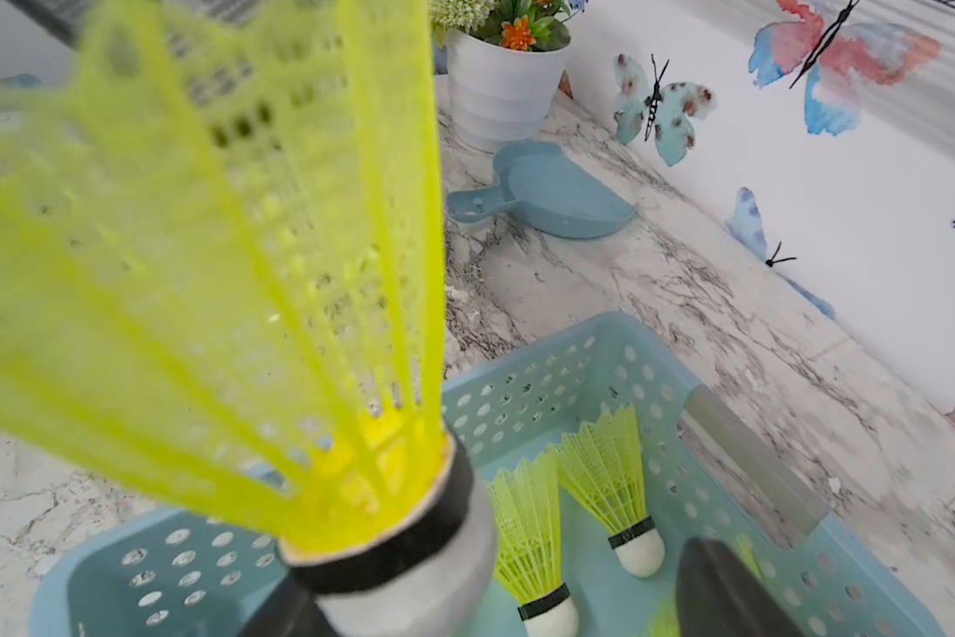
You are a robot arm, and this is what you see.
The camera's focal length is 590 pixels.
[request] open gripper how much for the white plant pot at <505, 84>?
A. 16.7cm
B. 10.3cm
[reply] B
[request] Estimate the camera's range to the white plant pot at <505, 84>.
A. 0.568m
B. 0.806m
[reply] A
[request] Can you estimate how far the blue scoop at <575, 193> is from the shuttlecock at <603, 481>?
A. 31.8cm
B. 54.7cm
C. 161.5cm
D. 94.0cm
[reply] A
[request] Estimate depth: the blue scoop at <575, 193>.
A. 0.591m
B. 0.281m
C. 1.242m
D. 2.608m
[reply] A
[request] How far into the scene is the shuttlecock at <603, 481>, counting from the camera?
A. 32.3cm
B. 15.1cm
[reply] A
